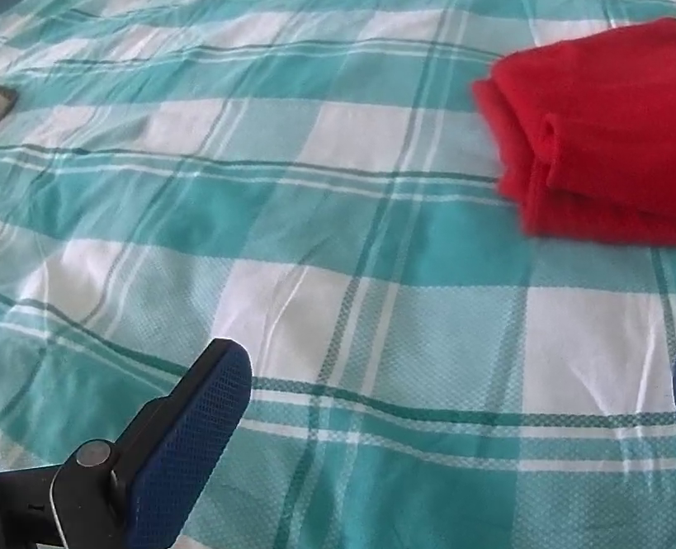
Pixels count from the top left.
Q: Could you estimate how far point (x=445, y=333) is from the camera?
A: 25.8 cm
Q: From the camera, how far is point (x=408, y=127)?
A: 37.5 cm
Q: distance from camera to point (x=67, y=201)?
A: 39.6 cm
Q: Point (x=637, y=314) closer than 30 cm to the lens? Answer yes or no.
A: Yes
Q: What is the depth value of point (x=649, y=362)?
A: 21.4 cm
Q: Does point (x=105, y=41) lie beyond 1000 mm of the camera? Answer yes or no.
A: No
